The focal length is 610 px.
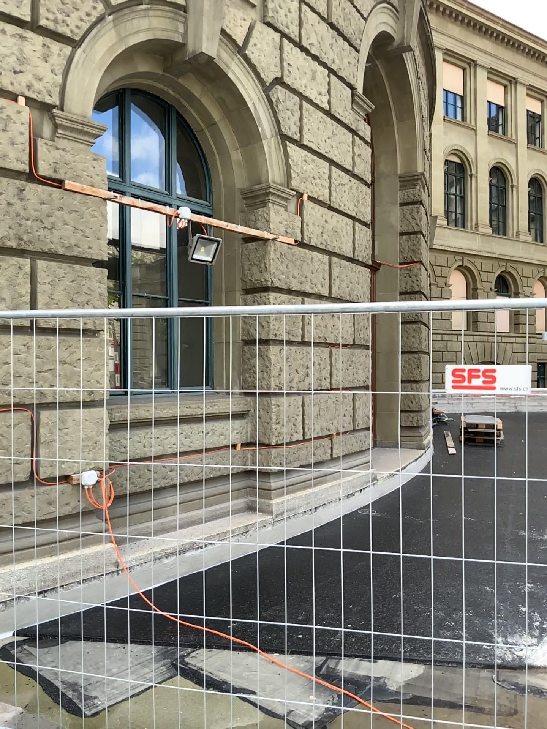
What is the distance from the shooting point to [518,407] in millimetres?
2062

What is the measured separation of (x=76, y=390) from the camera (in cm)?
417

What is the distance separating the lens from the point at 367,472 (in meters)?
2.25

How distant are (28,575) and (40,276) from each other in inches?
77.3

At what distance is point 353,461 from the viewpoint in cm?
231

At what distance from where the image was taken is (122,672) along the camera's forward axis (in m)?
3.36

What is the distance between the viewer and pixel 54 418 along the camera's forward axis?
4059 millimetres

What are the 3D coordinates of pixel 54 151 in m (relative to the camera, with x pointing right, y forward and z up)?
(-1.51, 4.14, 1.45)

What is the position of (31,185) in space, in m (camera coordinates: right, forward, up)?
(-1.60, 3.99, 1.17)

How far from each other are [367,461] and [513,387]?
1.94ft

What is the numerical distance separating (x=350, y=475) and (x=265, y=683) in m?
1.65

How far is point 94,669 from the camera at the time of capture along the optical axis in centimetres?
339

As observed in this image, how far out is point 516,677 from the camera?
3068 millimetres

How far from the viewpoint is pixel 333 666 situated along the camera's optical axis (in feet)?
10.7

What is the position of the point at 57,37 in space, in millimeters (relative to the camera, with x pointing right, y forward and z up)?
(-1507, 4199, 2253)
